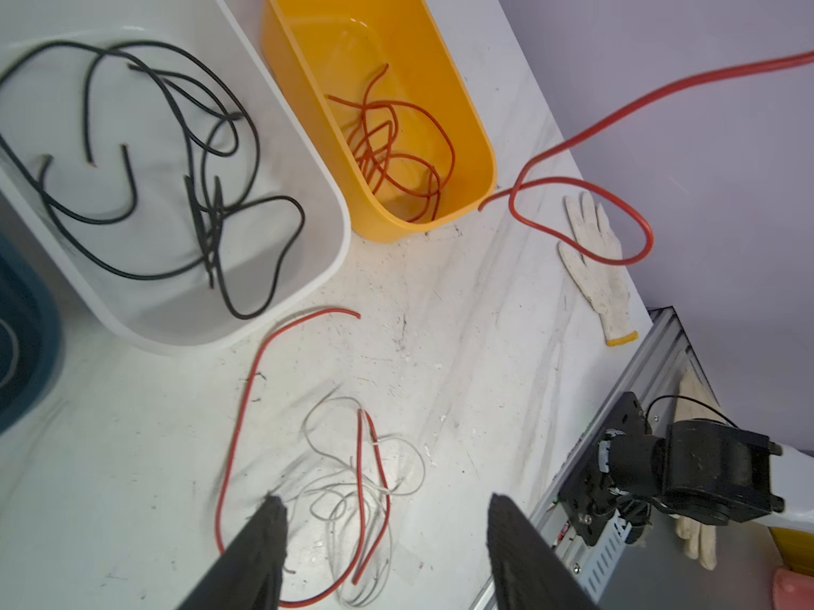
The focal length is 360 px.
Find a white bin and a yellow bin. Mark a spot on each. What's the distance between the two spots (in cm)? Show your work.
White bin: pixel (178, 308), depth ≈ 25.3 cm
Yellow bin: pixel (331, 43), depth ≈ 35.9 cm
Difference across the image ≈ 26.6 cm
Depth difference = 35.9 - 25.3 = 10.6 cm
Straight-line distance = √(difference across the image² + depth difference²) = √(26.6² + 10.6²) = 28.6 cm
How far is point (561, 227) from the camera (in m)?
0.51
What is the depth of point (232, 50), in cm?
25.5
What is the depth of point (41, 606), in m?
0.20
